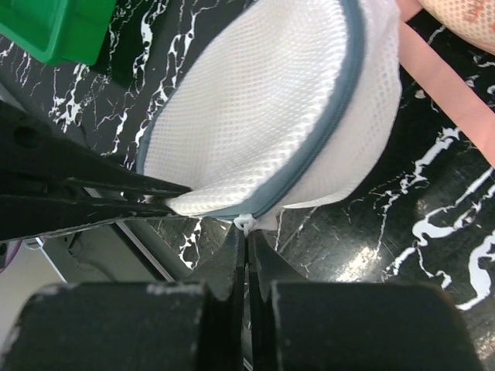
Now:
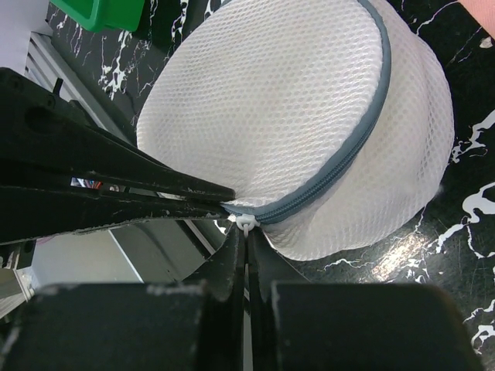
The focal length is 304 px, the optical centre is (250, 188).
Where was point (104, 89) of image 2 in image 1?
[55, 121]
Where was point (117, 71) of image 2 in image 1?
[71, 103]
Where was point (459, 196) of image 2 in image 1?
[409, 223]
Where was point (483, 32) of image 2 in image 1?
[417, 85]
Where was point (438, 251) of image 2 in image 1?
[395, 273]
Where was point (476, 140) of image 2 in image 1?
[419, 174]
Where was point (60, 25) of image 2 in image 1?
[4, 54]
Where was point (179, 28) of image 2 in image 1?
[142, 65]
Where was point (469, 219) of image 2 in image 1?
[418, 243]
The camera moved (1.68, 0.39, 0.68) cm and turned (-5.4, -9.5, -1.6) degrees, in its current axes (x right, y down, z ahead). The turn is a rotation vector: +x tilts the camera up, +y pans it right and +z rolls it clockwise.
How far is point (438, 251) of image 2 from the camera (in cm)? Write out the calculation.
Match in image 1: (395, 273)
Lens distortion: small
Without the rotation = (395, 273) rotated by (5.4, 9.5, 1.6) degrees = (456, 255)
Disparity in x = 456 - 438 = 18 px
Pixels from centre = 456 - 250 = 206 px
Depth = (focal length · move right - pixels from centre · move ahead) / disparity = (304 · 1.68 - 206 · 0.68) / 18 = (510.72 - 140.08) / 18 = 370.64 / 18 = 20.6 cm
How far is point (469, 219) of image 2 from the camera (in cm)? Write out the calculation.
Match in image 1: (418, 243)
Lens distortion: small
Without the rotation = (418, 243) rotated by (5.4, 9.5, 1.6) degrees = (487, 224)
Disparity in x = 487 - 469 = 18 px
Pixels from centre = 487 - 250 = 237 px
Depth = (focal length · move right - pixels from centre · move ahead) / disparity = (304 · 1.68 - 237 · 0.68) / 18 = (510.72 - 161.16) / 18 = 349.56 / 18 = 19.4 cm
